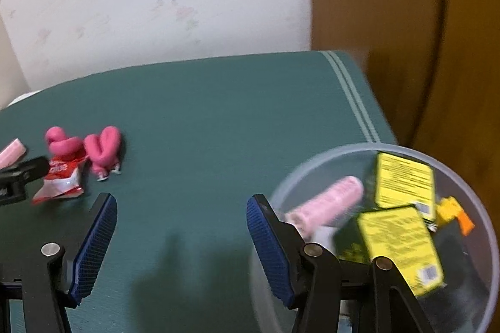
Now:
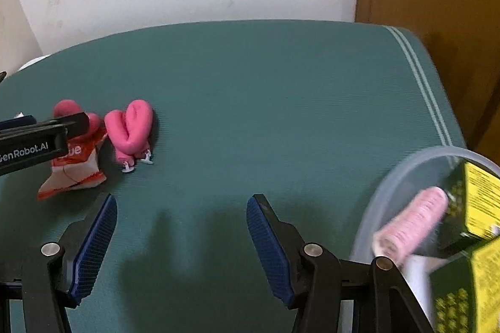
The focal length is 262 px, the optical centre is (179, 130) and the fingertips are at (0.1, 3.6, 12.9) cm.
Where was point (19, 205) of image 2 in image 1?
[11, 214]
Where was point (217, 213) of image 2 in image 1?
[178, 213]
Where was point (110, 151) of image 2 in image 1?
[89, 166]
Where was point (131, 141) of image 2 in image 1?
[103, 156]
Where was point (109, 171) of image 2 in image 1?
[88, 181]
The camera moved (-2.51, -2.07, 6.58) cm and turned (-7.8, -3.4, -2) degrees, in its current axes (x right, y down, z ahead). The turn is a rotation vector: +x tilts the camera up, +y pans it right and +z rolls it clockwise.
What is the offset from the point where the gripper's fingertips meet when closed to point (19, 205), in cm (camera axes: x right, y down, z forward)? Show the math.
In image 1: (11, 214)
Lens distortion: too large to triangulate
Depth by eye ≈ 22.0 cm
Right of the camera ≈ -16.1 cm
Down from the camera ≈ 7.5 cm
Offset = (right, down, depth) - fingertips = (-16.1, 7.5, 22.0) - (0.1, 3.6, 12.9) = (-16.2, 3.9, 9.1) cm
Between the fingers? no
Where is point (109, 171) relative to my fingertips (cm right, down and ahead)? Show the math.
In image 1: (88, 181)
Lens distortion: too large to triangulate
Depth by eye ≈ 22.7 cm
Right of the camera ≈ -6.3 cm
Down from the camera ≈ 3.7 cm
Offset = (right, down, depth) - fingertips = (-6.3, 3.7, 22.7) - (0.1, 3.6, 12.9) = (-6.4, 0.1, 9.8) cm
Between the fingers? no
